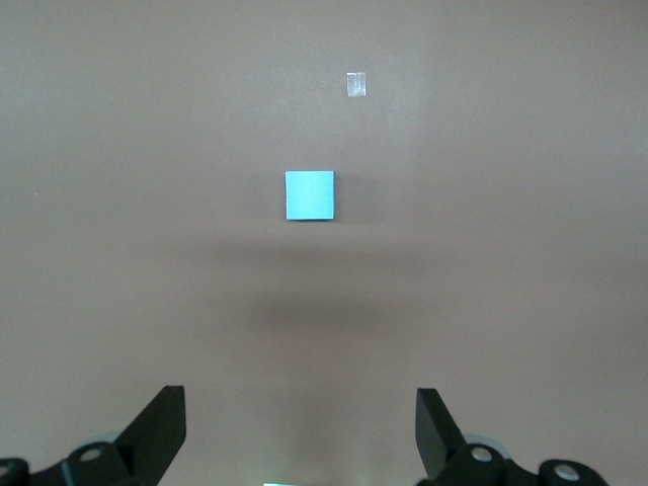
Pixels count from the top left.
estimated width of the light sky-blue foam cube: 2.3 inches
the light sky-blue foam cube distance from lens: 19.6 inches
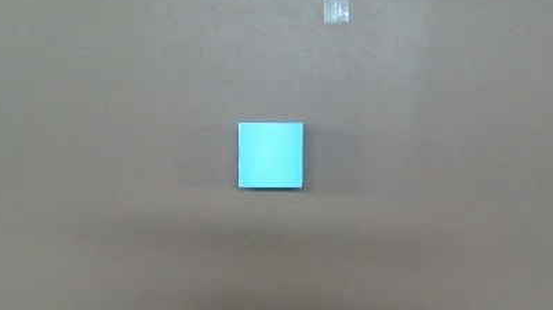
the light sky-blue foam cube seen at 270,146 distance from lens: 19.8 inches
